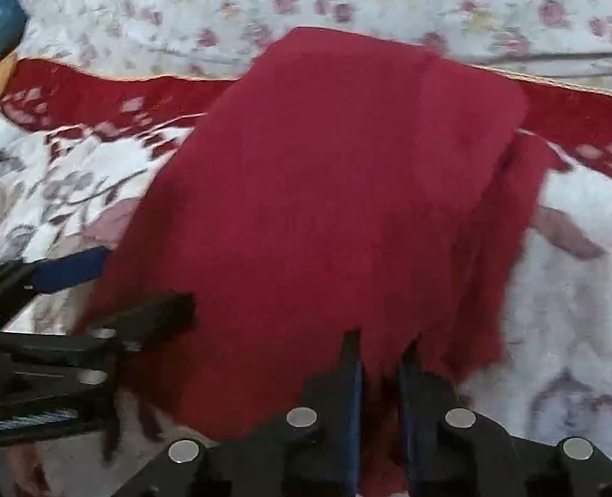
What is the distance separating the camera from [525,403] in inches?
5.21

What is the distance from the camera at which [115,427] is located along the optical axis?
18.6 cm

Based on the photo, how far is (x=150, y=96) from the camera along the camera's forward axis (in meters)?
0.427

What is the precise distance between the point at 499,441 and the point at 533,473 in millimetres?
10

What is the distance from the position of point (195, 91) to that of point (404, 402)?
42.3 centimetres

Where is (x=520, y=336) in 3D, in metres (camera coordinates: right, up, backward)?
(0.095, -0.041, -0.149)

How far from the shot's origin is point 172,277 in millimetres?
177

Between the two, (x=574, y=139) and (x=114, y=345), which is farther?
(x=574, y=139)

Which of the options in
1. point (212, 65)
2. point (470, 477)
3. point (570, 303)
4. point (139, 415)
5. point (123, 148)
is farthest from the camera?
point (212, 65)

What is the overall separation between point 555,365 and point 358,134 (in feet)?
0.476

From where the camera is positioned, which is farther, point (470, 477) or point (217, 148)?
point (217, 148)

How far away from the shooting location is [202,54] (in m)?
0.417

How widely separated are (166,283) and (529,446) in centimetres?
16.3

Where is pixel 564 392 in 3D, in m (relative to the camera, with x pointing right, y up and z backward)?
(0.110, -0.065, -0.130)

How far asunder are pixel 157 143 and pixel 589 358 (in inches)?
14.81

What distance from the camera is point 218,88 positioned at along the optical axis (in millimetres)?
401

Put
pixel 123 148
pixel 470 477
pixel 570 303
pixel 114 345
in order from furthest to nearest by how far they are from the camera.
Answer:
1. pixel 123 148
2. pixel 570 303
3. pixel 114 345
4. pixel 470 477

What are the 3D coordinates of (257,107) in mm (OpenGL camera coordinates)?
(-30, 81, -212)

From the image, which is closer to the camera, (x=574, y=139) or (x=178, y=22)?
(x=574, y=139)

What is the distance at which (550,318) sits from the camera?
0.496 feet

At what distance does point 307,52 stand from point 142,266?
17.2 cm

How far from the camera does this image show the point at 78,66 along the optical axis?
505 millimetres

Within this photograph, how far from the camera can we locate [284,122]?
19.8 cm
